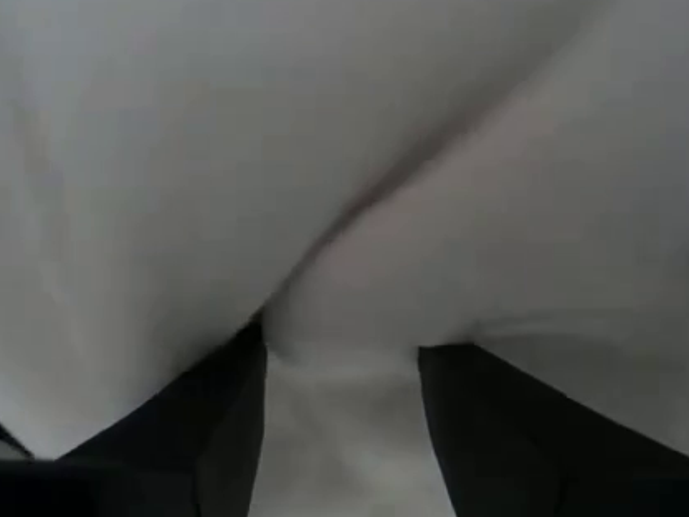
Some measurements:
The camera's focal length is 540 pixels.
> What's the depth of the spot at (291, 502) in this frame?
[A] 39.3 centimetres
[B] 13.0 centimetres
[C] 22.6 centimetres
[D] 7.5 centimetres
B
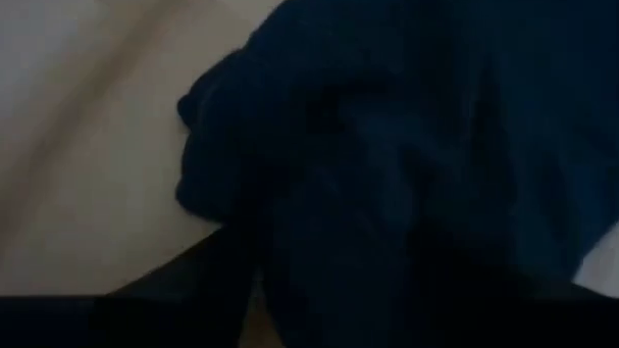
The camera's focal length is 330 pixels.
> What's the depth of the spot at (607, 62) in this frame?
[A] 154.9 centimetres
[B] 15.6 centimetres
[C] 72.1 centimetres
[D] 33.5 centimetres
B
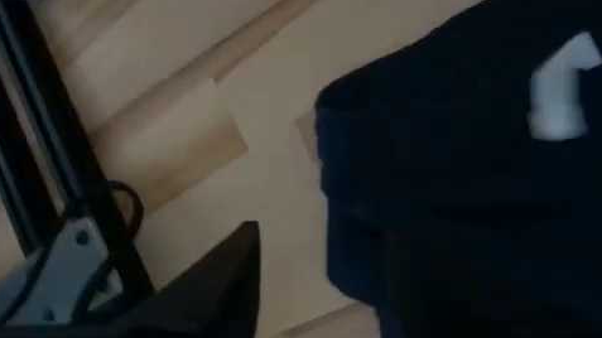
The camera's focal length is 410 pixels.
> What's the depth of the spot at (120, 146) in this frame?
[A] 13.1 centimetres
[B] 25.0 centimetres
B
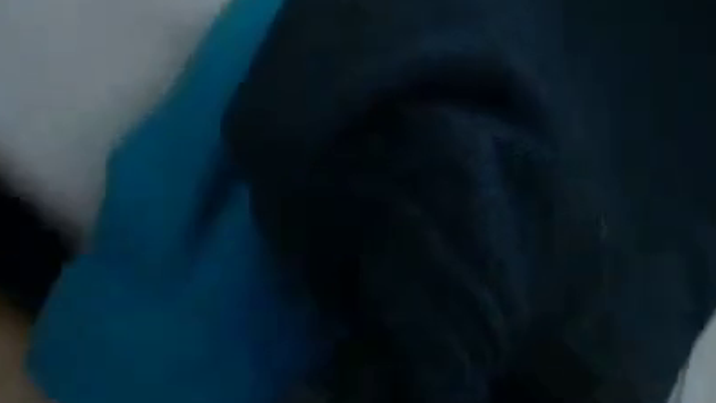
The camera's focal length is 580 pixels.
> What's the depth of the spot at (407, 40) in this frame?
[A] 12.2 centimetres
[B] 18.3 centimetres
A
